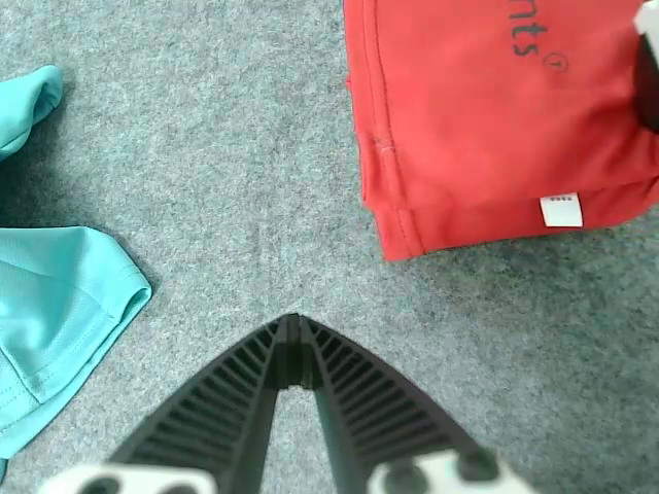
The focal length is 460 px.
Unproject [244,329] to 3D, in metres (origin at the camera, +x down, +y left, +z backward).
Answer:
(0.043, 0.043, -0.243)

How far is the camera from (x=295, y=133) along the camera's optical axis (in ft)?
0.84

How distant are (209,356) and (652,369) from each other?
206 millimetres

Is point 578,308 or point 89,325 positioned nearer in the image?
point 578,308

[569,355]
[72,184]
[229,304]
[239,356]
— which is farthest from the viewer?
[72,184]

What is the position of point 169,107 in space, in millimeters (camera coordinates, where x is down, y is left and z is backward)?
(-84, 95, -279)

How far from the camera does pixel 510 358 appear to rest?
21.2 centimetres

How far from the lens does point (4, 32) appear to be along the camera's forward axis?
1.055ft

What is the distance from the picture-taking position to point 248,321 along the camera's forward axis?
24.4 centimetres

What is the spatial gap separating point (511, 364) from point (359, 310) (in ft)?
0.24

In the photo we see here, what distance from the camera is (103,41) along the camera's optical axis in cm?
30.1

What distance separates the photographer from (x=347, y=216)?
241mm

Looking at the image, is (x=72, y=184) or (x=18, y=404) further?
(x=72, y=184)

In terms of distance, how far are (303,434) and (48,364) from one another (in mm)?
149

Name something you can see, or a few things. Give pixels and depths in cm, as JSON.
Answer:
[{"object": "crumpled teal shirt", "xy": [51, 298], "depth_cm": 25.7}]

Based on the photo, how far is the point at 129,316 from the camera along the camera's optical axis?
10.16 inches

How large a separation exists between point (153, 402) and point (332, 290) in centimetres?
11.3

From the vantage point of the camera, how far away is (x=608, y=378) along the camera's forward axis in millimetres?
202
